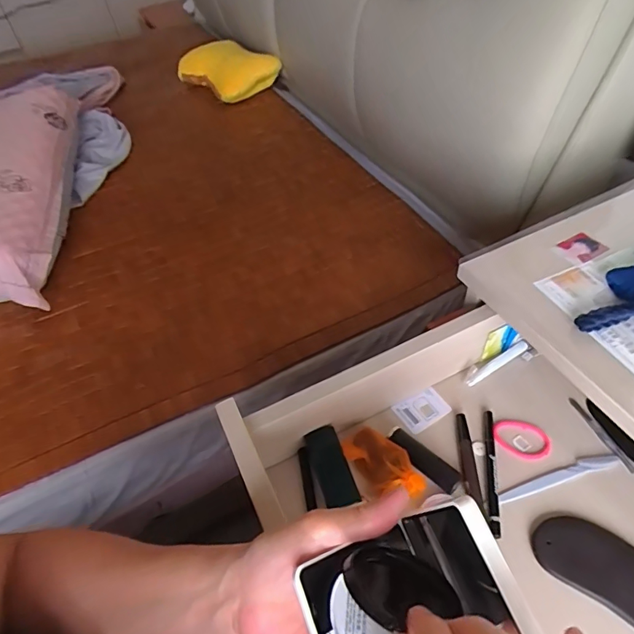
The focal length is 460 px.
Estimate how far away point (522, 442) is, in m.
0.462
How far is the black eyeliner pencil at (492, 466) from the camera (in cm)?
44.1
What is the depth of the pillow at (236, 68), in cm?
134.1
